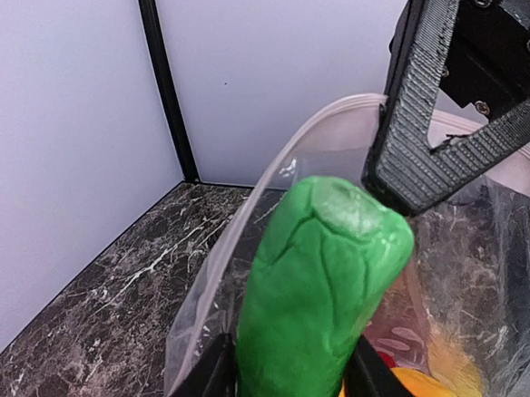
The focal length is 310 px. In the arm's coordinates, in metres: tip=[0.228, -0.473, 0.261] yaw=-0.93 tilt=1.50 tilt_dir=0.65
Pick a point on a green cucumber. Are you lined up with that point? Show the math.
Green cucumber: pixel (318, 297)
Spot straight below the gripper: below the picture
Error right in the picture ≈ 0.012 m
Error up in the picture ≈ -0.016 m (measured parallel to the ground, though from here the point appears above the landing spot)
Picture right, in the arm's axes = (cos(yaw), sin(yaw)) = (cos(-0.93), sin(-0.93)) = (0.598, -0.802)
Picture up, in the arm's axes = (-sin(yaw), cos(yaw)) = (0.802, 0.598)
Move = error right × picture right + error up × picture up = 0.012 × (0.598, -0.802) + (-0.016) × (0.802, 0.598) = (-0.006, -0.019) m
Goal = tip + move = (0.228, -0.473) + (-0.006, -0.019) = (0.222, -0.492) m
Length of the move = √((-0.006)² + (-0.019)²) = 0.01992 m
Lined up (within 0.02 m)? 0.01992 < 0.02, so yes
